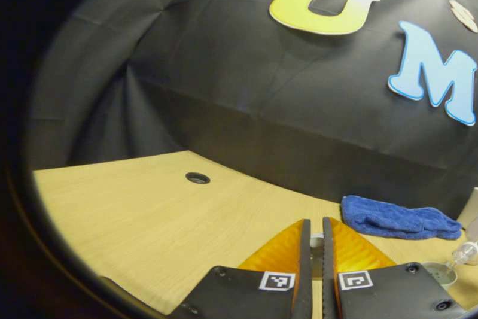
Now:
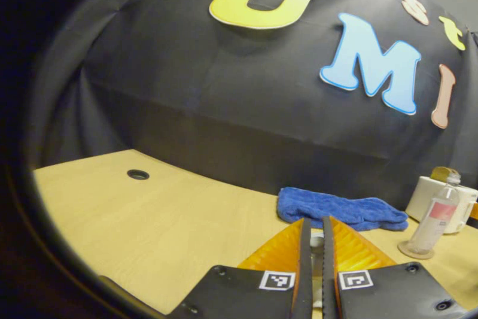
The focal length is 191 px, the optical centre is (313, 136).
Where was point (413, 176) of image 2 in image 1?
[468, 186]
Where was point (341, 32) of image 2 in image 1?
[403, 40]
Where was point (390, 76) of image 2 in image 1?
[452, 86]
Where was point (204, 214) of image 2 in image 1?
[273, 221]
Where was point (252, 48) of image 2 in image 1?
[319, 54]
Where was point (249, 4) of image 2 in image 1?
[310, 8]
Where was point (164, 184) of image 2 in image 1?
[225, 188]
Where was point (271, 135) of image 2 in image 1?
[340, 142]
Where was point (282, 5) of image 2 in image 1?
[343, 11]
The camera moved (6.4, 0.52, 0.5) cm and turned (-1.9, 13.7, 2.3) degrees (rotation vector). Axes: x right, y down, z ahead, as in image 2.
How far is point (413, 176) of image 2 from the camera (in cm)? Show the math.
Match in image 1: (468, 186)
Lens distortion: too large to triangulate
Depth ≈ 64.6 cm
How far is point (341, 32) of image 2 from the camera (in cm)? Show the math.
Match in image 1: (403, 40)
Lens distortion: too large to triangulate
Depth ≈ 54.2 cm
